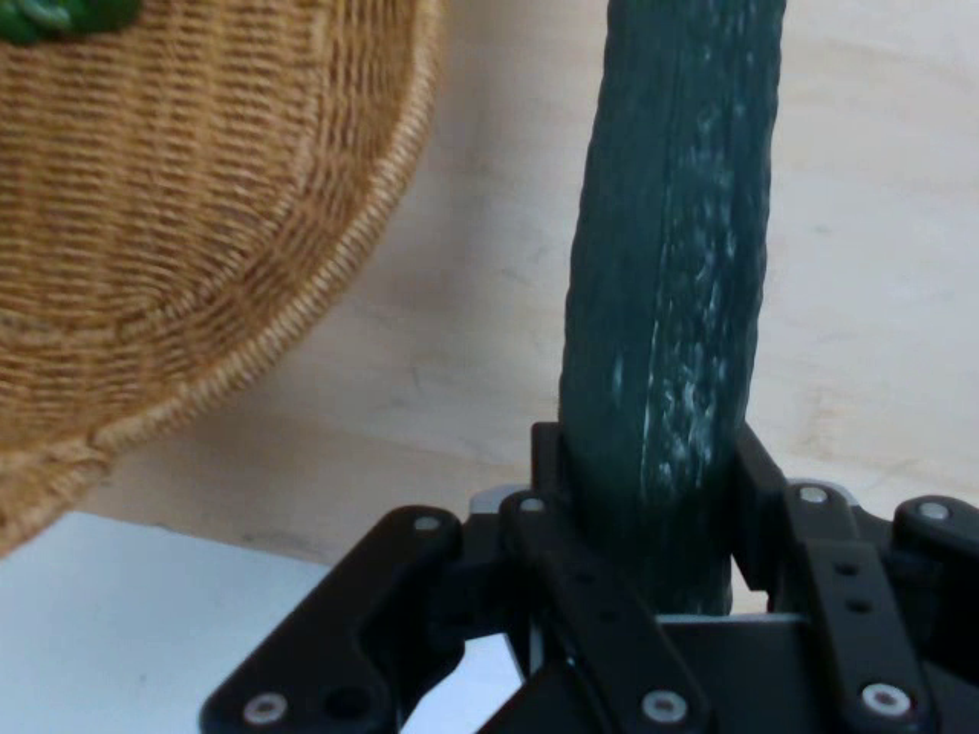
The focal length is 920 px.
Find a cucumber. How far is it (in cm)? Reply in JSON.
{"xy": [667, 253], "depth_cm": 16.4}
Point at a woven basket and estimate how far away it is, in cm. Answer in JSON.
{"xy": [208, 161], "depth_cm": 31.7}
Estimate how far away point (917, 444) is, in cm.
31.0
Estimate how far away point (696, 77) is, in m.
0.160
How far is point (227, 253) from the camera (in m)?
0.313
